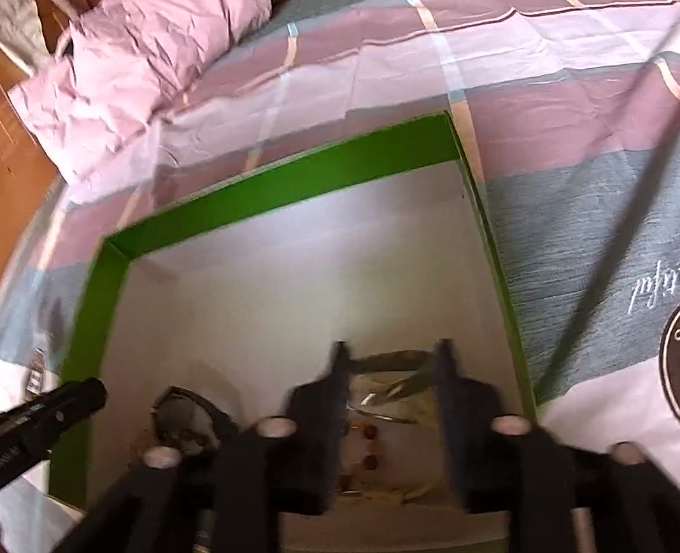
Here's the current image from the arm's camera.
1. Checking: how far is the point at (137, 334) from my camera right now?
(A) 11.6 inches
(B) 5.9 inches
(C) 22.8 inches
(A) 11.6 inches
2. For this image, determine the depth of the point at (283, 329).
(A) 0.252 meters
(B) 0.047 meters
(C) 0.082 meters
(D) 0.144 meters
(A) 0.252 meters
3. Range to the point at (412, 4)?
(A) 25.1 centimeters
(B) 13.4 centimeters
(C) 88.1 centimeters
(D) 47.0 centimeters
(D) 47.0 centimeters
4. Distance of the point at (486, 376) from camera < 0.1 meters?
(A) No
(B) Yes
(A) No
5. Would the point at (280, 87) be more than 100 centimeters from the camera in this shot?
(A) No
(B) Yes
(A) No
